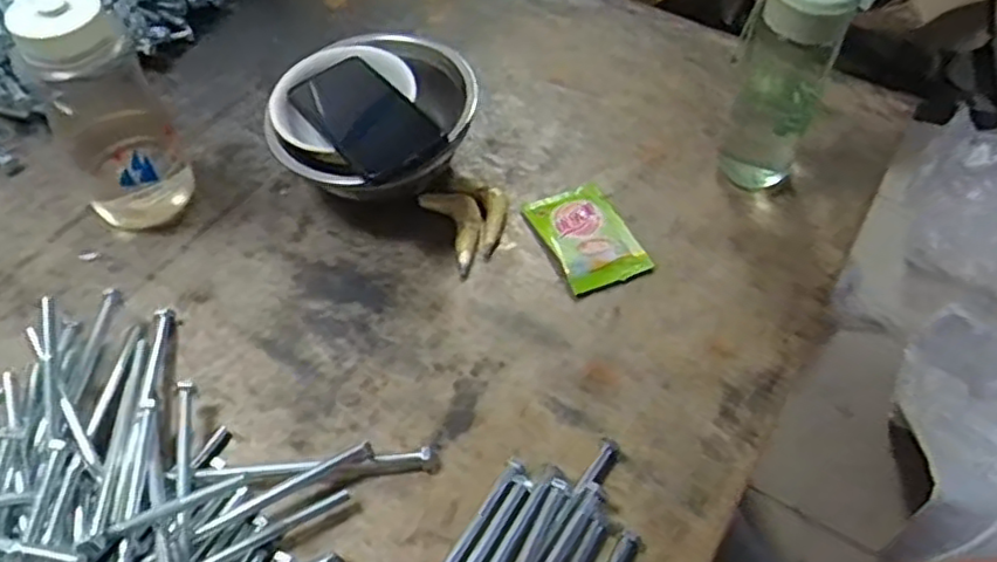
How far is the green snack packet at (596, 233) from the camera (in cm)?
69.9
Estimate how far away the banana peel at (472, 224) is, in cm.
70.7
